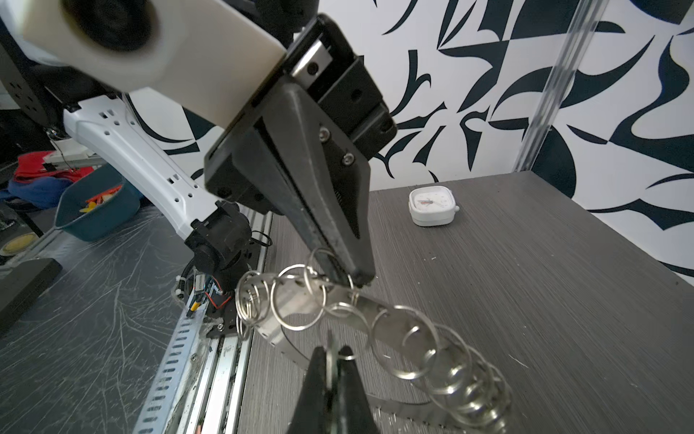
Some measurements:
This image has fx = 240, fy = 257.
**Question:** Ranking the white clock @ [432, 206] and the thin pale key @ [330, 357] by distance from the camera, which comes out farther?
**Answer:** white clock

**Question:** What's the z-distance of pixel [259, 171] from the camera? (in m) Digits only.
**Answer:** 0.109

**Question:** Range to pixel [346, 359]? (in m) Digits only.
**Answer:** 0.083

**Question:** Depth to pixel [594, 260], please. (in m) Digits only.
**Answer:** 0.437

